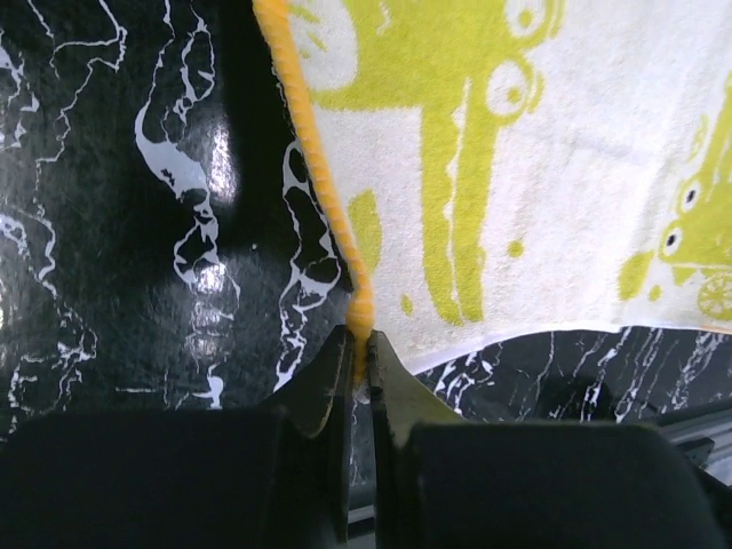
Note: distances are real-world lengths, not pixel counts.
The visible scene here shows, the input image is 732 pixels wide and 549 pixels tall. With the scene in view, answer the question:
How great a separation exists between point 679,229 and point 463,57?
243 mm

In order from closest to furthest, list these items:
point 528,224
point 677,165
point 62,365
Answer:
point 62,365 < point 528,224 < point 677,165

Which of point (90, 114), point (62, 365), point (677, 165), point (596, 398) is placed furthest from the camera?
point (596, 398)

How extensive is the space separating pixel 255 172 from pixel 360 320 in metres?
0.078

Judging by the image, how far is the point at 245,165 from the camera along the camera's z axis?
6.93 inches

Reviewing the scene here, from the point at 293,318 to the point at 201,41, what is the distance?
0.119 meters

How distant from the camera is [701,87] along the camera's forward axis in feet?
0.937

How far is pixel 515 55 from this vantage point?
21.1 centimetres

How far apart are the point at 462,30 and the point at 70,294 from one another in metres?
0.193

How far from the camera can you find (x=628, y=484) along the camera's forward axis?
3.0 centimetres

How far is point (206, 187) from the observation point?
0.564 feet

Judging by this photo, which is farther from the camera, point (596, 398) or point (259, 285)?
point (596, 398)

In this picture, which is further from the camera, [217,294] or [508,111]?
[508,111]

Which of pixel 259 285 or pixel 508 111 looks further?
pixel 508 111

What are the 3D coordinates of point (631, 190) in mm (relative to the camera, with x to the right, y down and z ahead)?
(172, -58, 288)

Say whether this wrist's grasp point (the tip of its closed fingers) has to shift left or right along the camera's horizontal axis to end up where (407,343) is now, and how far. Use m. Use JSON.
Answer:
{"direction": "right", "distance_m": 0.024}

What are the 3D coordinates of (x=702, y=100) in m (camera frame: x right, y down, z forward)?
(0.221, -0.118, 0.291)

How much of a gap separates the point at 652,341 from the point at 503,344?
0.196 metres

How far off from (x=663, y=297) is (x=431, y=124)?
0.905 ft

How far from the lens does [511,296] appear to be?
26.9cm

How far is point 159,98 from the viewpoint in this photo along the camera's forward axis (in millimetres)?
154

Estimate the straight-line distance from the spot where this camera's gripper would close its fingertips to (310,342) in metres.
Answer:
0.077

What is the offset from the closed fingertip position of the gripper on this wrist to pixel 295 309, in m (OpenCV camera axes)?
(-0.032, -0.005, 0.061)

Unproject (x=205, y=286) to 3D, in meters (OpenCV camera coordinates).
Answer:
(-0.068, 0.003, 0.185)

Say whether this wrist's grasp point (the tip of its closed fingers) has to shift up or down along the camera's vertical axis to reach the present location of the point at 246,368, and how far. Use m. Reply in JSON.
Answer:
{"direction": "down", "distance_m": 0.023}

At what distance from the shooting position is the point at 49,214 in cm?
15.1

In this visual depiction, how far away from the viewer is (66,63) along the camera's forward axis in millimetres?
139
